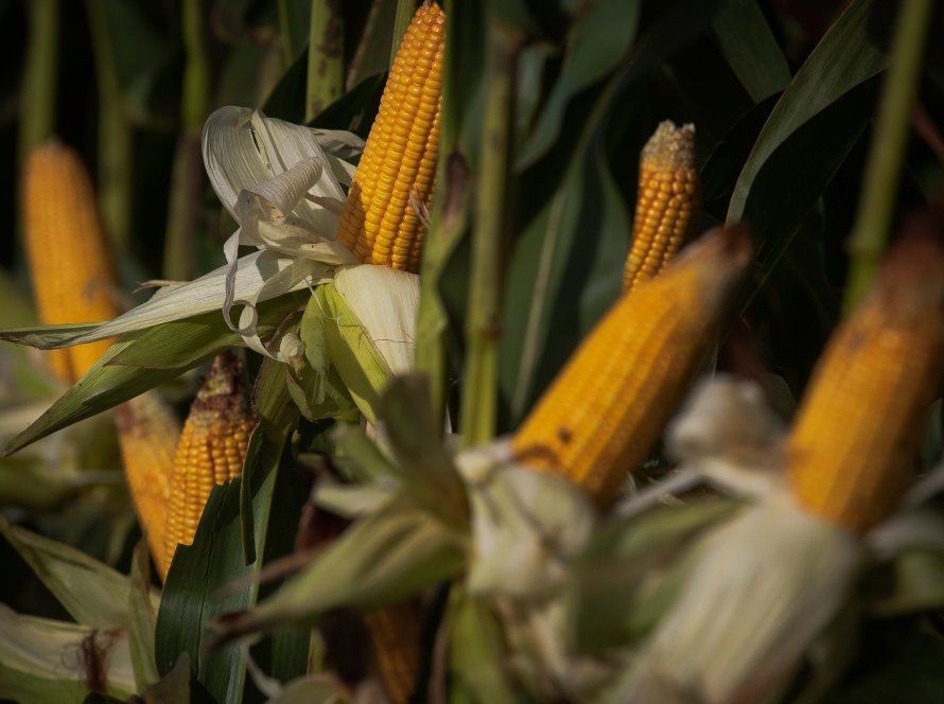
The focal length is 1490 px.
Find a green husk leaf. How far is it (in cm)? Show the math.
Position in the image: (359, 570)
Opposite edges: (221, 632), (450, 532)
Apparent size = sqrt((450 - 221)^2 + (632 - 532)^2) = 250 px
Real size ≈ 13.1 cm
Depth = focal length * real size / apparent size = 1490 * 13.1 / 250 = 78.1 cm
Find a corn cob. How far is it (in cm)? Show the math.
Position in the image: (632, 370)
Opposite edges: (556, 470), (743, 228)
Apparent size = sqrt((743 - 556)^2 + (470 - 228)^2) = 306 px
Real size ≈ 16.3 cm
Depth = focal length * real size / apparent size = 1490 * 16.3 / 306 = 79.4 cm
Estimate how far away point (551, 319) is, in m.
0.876
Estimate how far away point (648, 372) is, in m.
0.793
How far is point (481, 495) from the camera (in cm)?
78.9
